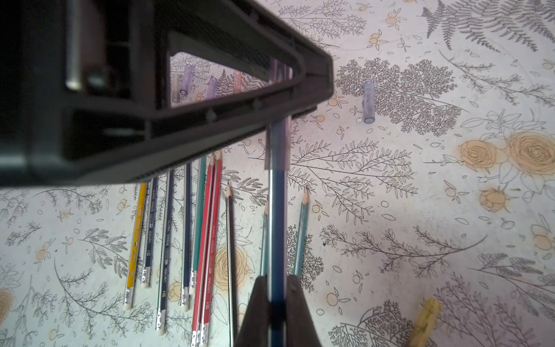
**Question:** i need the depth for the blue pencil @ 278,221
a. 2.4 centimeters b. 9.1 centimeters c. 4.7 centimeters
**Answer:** b.

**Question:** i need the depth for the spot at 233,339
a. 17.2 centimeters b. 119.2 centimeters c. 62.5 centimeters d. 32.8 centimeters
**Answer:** a.

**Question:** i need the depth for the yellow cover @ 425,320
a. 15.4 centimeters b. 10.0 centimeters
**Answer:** a.

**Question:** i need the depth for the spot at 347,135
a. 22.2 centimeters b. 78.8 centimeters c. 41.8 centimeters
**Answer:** a.

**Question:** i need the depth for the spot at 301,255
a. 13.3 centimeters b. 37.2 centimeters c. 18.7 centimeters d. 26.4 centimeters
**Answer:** c.

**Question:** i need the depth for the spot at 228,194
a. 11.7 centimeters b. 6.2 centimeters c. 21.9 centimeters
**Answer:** c.

